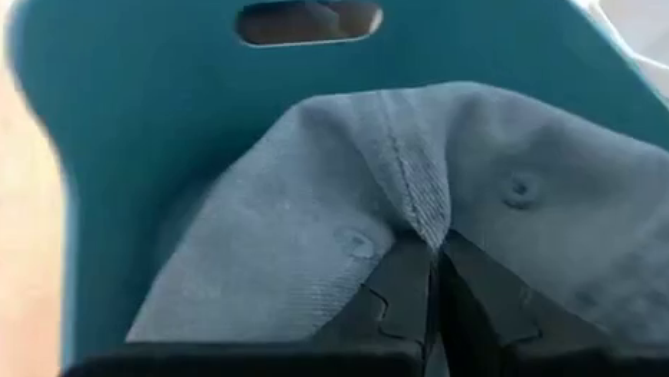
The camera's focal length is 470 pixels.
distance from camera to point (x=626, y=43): 334 mm
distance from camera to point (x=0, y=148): 251 mm
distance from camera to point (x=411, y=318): 64 mm
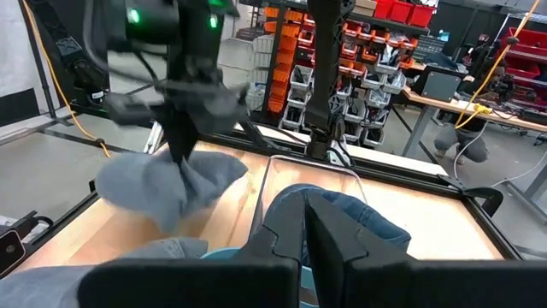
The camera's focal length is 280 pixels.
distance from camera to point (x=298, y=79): 2348 mm
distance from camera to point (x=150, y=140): 616 mm
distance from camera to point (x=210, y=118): 314 mm
